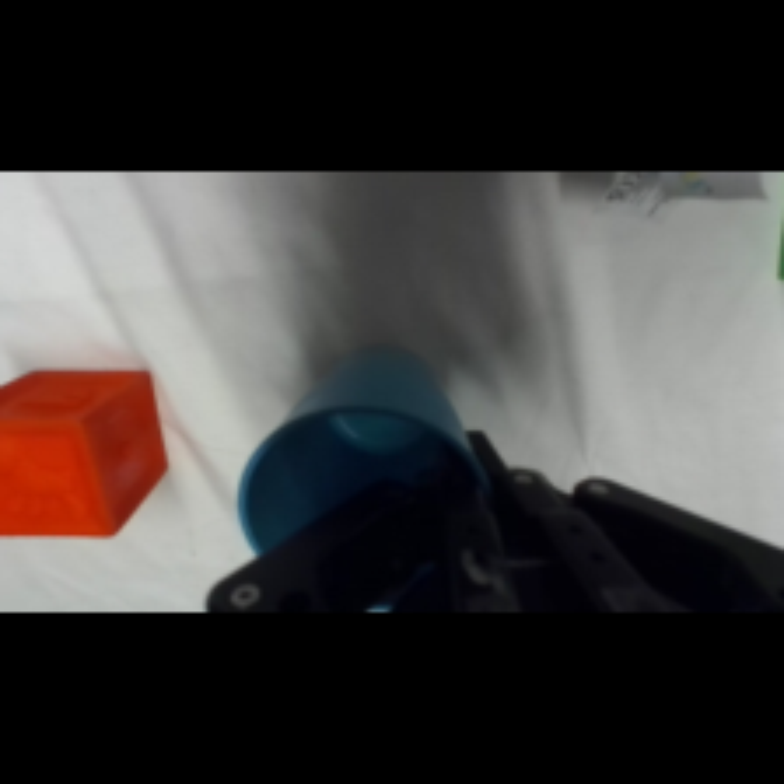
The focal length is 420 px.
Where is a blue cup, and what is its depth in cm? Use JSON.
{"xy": [323, 446], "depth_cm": 18.2}
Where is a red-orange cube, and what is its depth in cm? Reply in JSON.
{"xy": [78, 453], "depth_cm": 16.5}
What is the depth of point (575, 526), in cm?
9.2
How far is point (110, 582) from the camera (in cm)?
25.2
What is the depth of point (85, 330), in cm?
19.6
